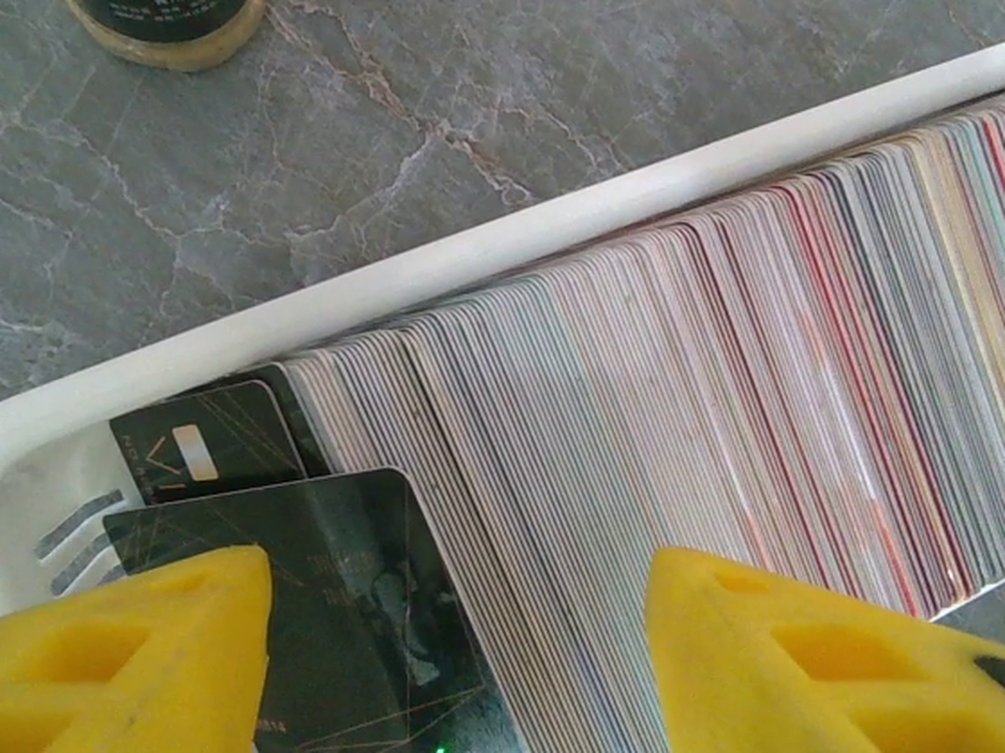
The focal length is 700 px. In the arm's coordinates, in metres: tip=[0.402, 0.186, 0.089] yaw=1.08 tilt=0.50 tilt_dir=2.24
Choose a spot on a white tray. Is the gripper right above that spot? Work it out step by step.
White tray: at (415, 278)
Spot straight below the gripper: (442, 547)
Offset right in the image ≈ -0.003 m
Offset up in the image ≈ 0.042 m
Image right, in the arm's axes = (cos(yaw), sin(yaw)) = (cos(1.08), sin(1.08)) = (0.471, 0.882)
Image up, in the arm's axes = (-sin(yaw), cos(yaw)) = (-0.882, 0.471)
Move = offset right · image right + offset up · image up = -0.003 · (0.471, 0.882) + 0.042 · (-0.882, 0.471) = (-0.038, 0.017) m
Goal = tip + move = (0.402, 0.186) + (-0.038, 0.017) = (0.364, 0.203) m
Length of the move = √((-0.038)² + 0.017²) = 0.042 m
Lined up (within 0.02 m)? 0.042 ≥ 0.02, so no
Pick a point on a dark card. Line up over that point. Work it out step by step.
Dark card: at (327, 574)
Spot straight below the gripper: (442, 547)
Offset right in the image ≈ -0.017 m
Offset up in the image ≈ -0.006 m
Image right, in the arm's axes = (cos(yaw), sin(yaw)) = (cos(1.08), sin(1.08)) = (0.471, 0.882)
Image up, in the arm's axes = (-sin(yaw), cos(yaw)) = (-0.882, 0.471)
Move = offset right · image right + offset up · image up = -0.017 · (0.471, 0.882) + (-0.006) · (-0.882, 0.471) = (-0.003, -0.018) m
Goal = tip + move = (0.402, 0.186) + (-0.003, -0.018) = (0.399, 0.168) m
Length of the move = √((-0.003)² + (-0.018)²) = 0.018 m
Lined up to begin with (within 0.02 m)? 0.018 < 0.02, so yes
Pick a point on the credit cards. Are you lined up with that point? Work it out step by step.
Credit cards: at (740, 361)
Spot straight below the gripper: (442, 547)
Offset right in the image ≈ 0.050 m
Offset up in the image ≈ 0.028 m
Image right, in the arm's axes = (cos(yaw), sin(yaw)) = (cos(1.08), sin(1.08)) = (0.471, 0.882)
Image up, in the arm's axes = (-sin(yaw), cos(yaw)) = (-0.882, 0.471)
Move = offset right · image right + offset up · image up = 0.050 · (0.471, 0.882) + 0.028 · (-0.882, 0.471) = (-0.001, 0.057) m
Goal = tip + move = (0.402, 0.186) + (-0.001, 0.057) = (0.401, 0.243) m
Length of the move = √((-0.001)² + 0.057²) = 0.057 m
Lined up (within 0.02 m)? 0.057 ≥ 0.02, so no
